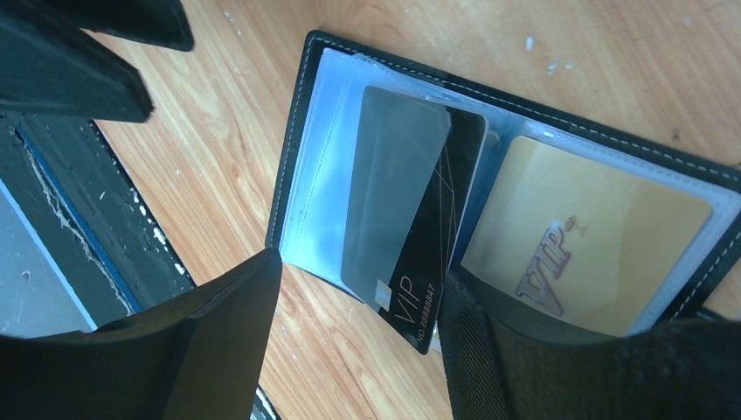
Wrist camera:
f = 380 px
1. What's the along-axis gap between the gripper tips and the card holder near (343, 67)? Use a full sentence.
Projected onto the approach axis, the distance from the fingertips to the card holder near (343, 67) comes to 2.0 inches.
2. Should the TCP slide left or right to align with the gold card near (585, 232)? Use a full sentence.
With the gripper as reference, the gold card near (585, 232) sits to the right.
